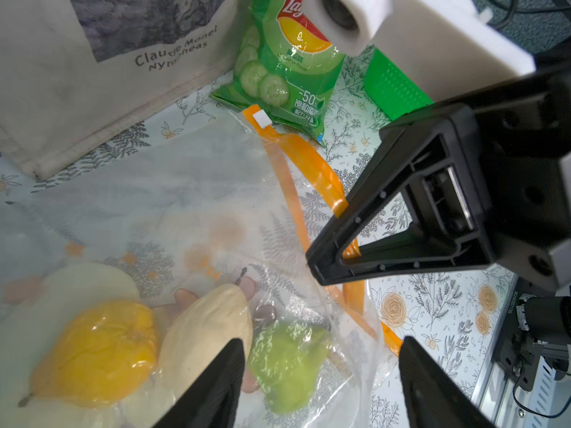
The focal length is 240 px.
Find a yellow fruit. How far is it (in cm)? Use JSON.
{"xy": [98, 351], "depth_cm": 18.5}
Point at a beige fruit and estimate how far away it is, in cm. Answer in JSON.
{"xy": [210, 325], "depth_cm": 21.0}
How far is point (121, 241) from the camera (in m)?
0.247
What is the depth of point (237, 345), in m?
0.090
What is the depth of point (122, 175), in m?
0.266
